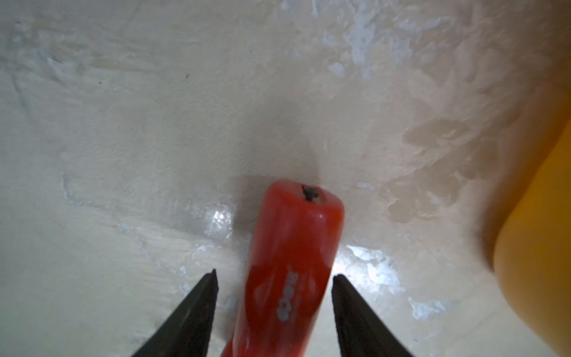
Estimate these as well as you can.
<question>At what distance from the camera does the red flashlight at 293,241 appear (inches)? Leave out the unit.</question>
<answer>3</answer>
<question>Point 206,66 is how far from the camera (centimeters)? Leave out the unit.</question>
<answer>9</answer>
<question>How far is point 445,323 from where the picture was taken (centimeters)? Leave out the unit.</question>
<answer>12</answer>
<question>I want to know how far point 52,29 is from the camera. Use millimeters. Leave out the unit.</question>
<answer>92</answer>
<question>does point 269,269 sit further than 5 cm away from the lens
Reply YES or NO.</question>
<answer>YES</answer>
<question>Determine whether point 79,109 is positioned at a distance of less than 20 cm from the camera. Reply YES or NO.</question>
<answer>YES</answer>
